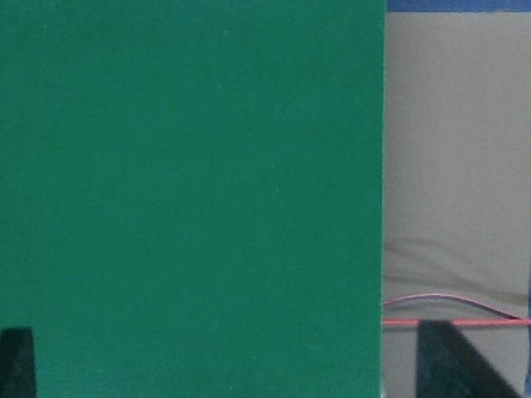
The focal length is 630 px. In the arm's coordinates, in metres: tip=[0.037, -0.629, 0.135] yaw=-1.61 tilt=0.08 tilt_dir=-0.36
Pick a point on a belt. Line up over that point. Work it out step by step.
Belt: pixel (172, 125)
Going straight down, the gripper lands at: (204, 266)
Offset right in the picture ≈ -0.011 m
Offset up in the picture ≈ 0.051 m
Picture right, in the arm's axes = (cos(yaw), sin(yaw)) = (cos(-1.61), sin(-1.61)) = (-0.039, -0.999)
Picture up, in the arm's axes = (-sin(yaw), cos(yaw)) = (0.999, -0.039)
Move = offset right * picture right + offset up * picture up = -0.011 * (-0.039, -0.999) + 0.051 * (0.999, -0.039) = (0.051, 0.009) m
New position = tip + move = (0.037, -0.629) + (0.051, 0.009) = (0.088, -0.620) m
Distance to move = sqrt(0.051^2 + 0.009^2) = 0.052 m
Lined up to begin with (within 0.02 m)? 0.052 >= 0.02, so no
